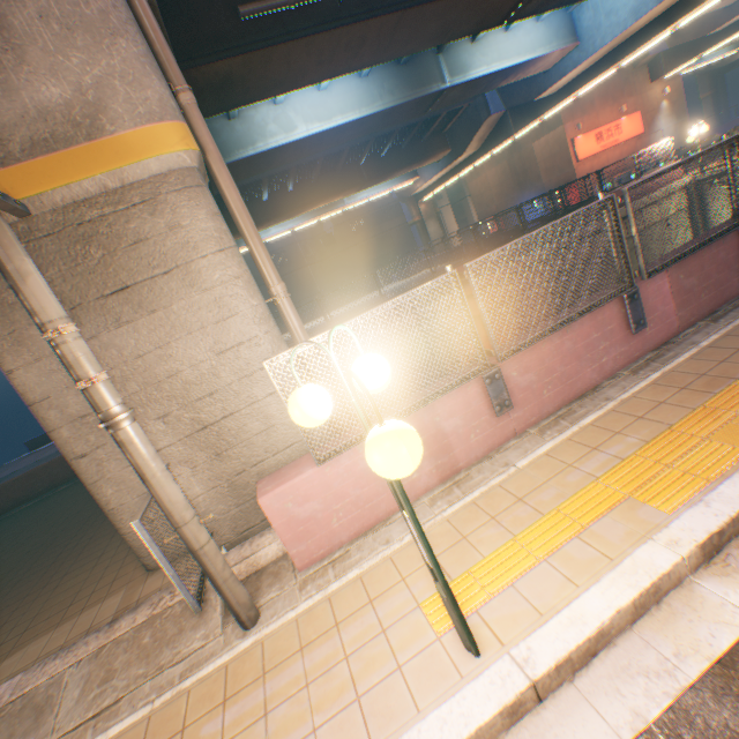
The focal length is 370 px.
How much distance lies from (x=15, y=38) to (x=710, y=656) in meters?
7.82

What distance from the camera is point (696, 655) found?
223 cm

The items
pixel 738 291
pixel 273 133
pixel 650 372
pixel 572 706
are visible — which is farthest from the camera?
pixel 273 133

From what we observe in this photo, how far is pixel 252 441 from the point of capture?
5125mm

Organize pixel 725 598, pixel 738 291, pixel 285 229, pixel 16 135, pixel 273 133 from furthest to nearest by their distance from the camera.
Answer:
pixel 285 229 > pixel 273 133 > pixel 738 291 > pixel 16 135 > pixel 725 598

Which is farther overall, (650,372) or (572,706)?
(650,372)

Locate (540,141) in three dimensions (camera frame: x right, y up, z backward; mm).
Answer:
(12943, 17214, -27891)

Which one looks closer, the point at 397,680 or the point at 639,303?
the point at 397,680

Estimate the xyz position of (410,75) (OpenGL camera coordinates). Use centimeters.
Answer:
(163, 1165, -1465)

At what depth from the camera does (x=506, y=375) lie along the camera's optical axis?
448cm

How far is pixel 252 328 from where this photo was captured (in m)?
4.95

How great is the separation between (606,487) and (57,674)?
5762 millimetres

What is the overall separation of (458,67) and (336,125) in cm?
598

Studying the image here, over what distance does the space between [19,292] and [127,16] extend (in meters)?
3.73

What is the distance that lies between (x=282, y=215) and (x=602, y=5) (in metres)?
18.5

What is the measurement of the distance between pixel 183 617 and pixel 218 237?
14.4 ft

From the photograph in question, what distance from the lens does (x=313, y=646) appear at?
3.13m

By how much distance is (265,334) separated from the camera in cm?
503

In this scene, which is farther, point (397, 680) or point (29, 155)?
point (29, 155)

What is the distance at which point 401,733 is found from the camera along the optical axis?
2.31 m

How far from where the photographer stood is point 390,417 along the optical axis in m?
3.88

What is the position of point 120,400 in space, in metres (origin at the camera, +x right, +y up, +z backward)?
(-2.06, -0.25, -3.05)

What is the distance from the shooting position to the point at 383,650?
2.84 meters
